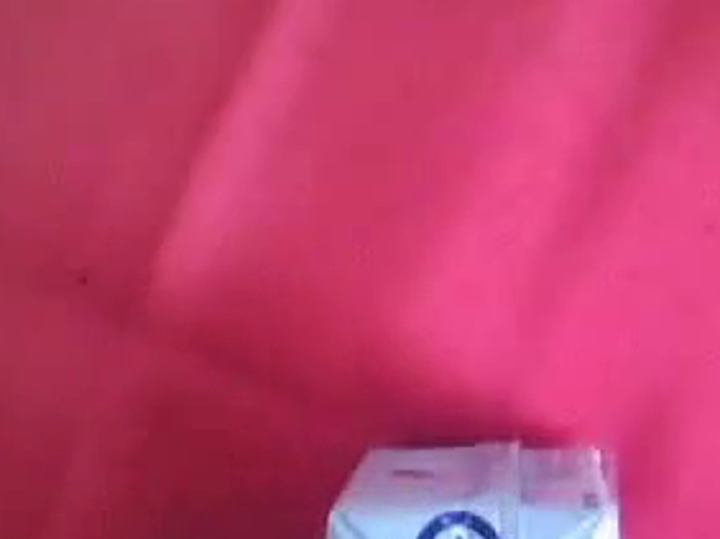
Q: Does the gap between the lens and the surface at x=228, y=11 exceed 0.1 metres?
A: Yes.
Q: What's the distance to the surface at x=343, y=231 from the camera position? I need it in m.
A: 0.226
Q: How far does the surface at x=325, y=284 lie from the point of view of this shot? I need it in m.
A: 0.227
